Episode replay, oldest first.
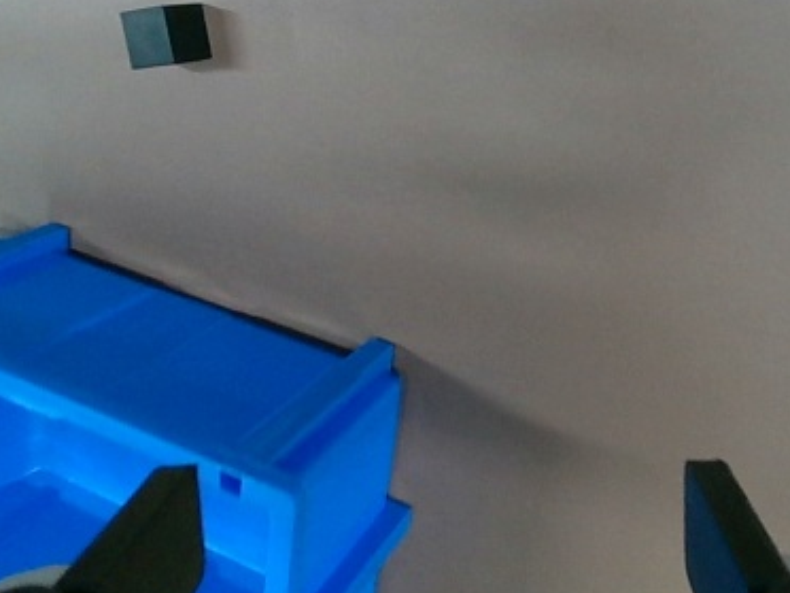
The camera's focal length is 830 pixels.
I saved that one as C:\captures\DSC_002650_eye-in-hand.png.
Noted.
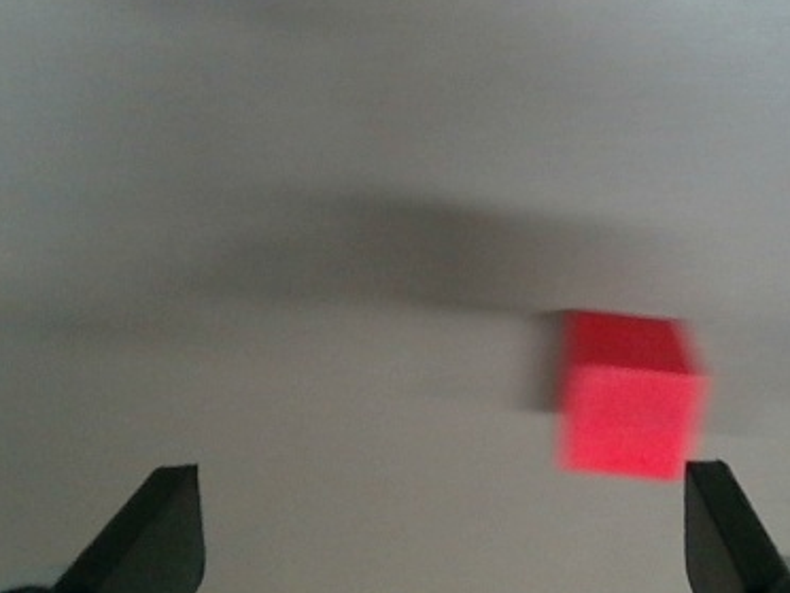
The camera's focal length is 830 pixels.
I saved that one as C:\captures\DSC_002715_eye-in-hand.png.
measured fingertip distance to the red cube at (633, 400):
0.08 m
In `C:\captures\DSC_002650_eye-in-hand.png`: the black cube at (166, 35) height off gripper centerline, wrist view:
up: 0.11 m
